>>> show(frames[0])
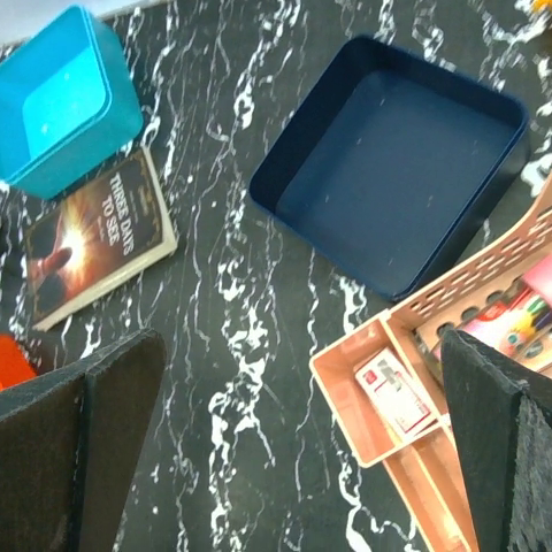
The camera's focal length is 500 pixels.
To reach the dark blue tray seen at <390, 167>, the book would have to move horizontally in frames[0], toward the right.
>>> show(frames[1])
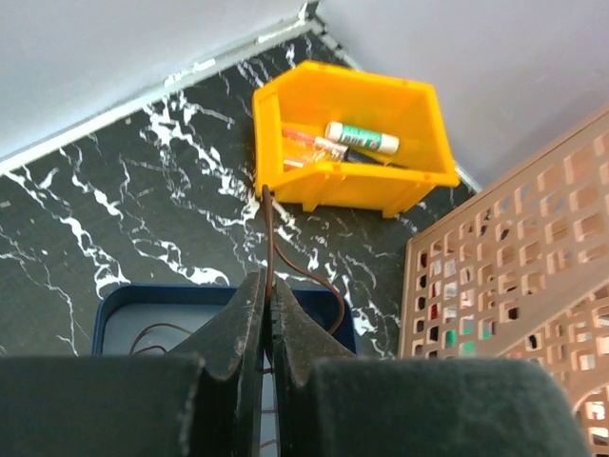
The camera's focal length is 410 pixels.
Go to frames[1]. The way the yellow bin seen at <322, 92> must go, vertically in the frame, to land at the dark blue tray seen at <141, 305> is down.
